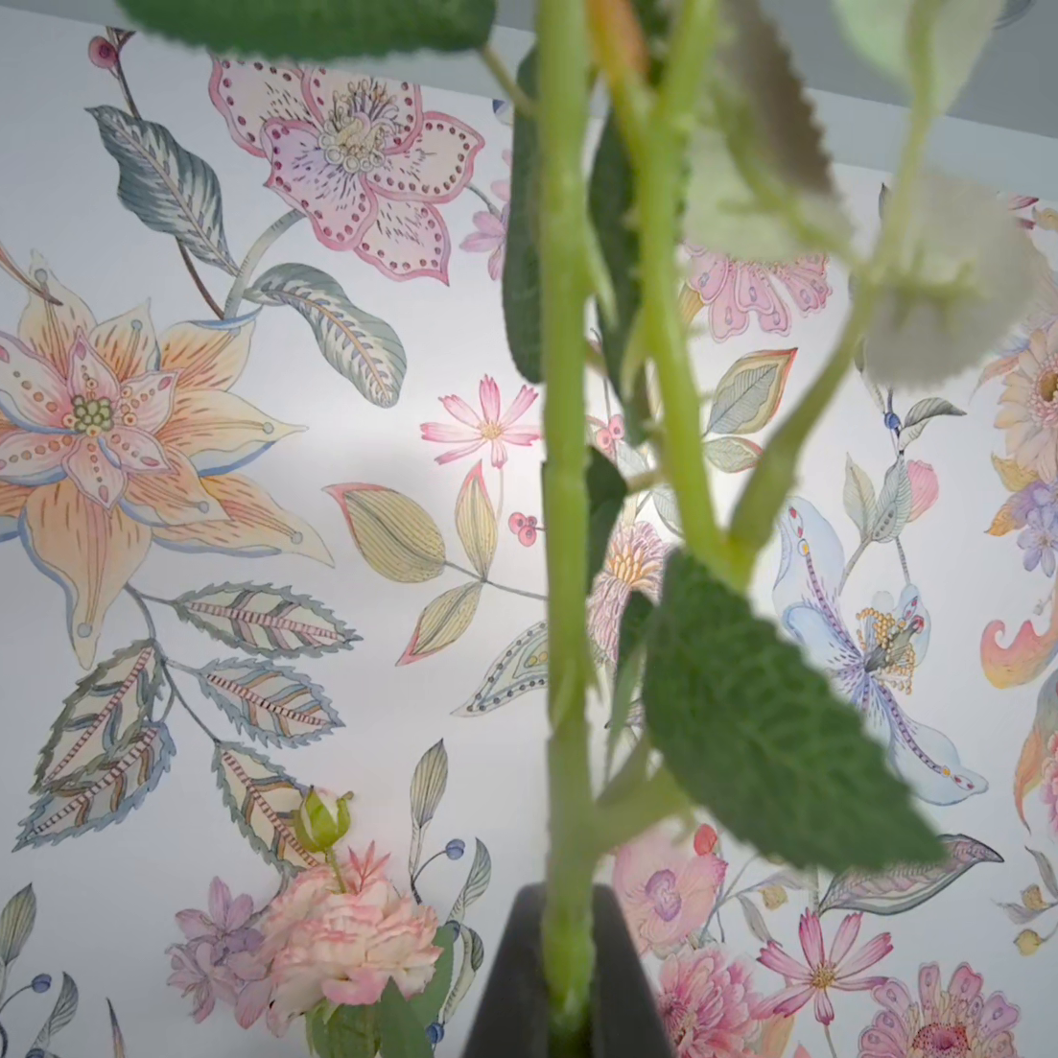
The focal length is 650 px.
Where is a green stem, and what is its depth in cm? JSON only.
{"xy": [281, 225], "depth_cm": 40.5}
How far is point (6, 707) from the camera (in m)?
0.358
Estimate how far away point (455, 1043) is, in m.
0.403
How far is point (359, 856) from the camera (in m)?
0.396
